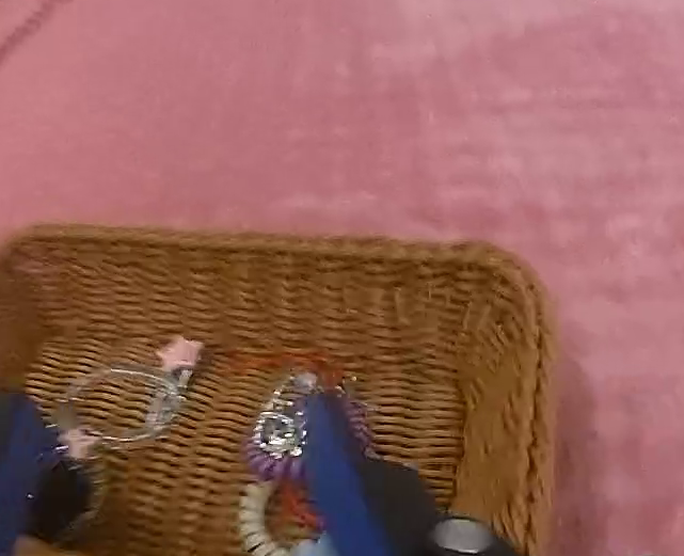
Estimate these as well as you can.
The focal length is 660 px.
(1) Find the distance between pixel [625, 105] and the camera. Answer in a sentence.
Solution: The depth of pixel [625, 105] is 47.7 centimeters.
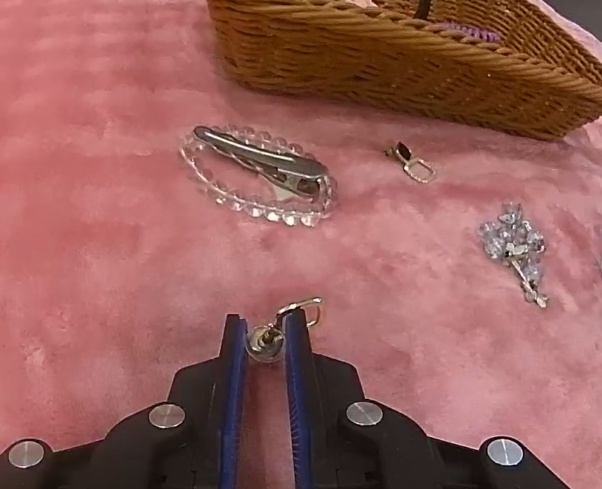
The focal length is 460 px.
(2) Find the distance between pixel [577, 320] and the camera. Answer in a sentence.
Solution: The depth of pixel [577, 320] is 17.4 centimeters.
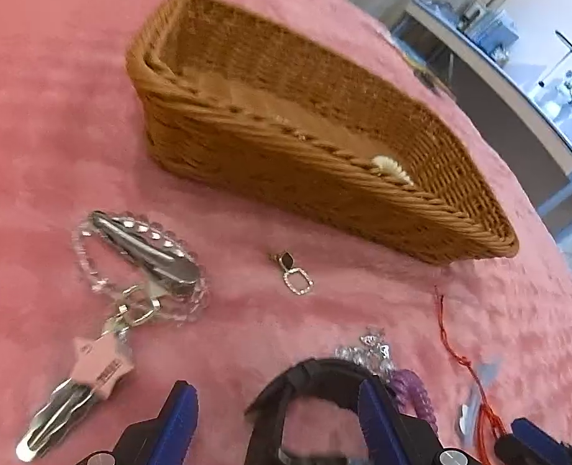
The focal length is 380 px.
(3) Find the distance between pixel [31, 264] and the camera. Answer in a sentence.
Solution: The depth of pixel [31, 264] is 12.7 centimeters.
